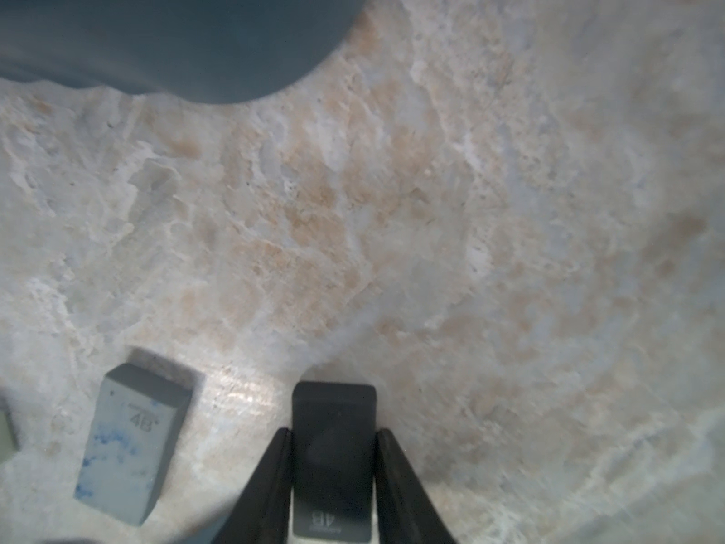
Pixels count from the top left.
Is the gap between the camera and the grey-blue eraser at column 135, row 438 smaller than 7 cm? (Y/N)
N
I'm wondering how far the black eraser at column 334, row 407 is from the grey-blue eraser at column 135, row 438. In centimetres, please.
6.2 cm
What depth would a depth sensor at the camera report for pixel column 284, row 182? In centimetres, please.
8.7 cm
How far apart, point to point, are pixel column 538, row 60 and pixel column 284, row 182? In centimetres, please.
7.3 cm
I'd like the distance from the camera to the black eraser at column 334, row 407. In centimetres, please.
8.8 cm
Q: distance between pixel column 196, row 210 and pixel column 490, row 79? In centimetres, please.
8.8 cm
Give an estimate of the distance between pixel column 198, row 277 and pixel column 31, row 425. In centimetres, please.
8.3 cm
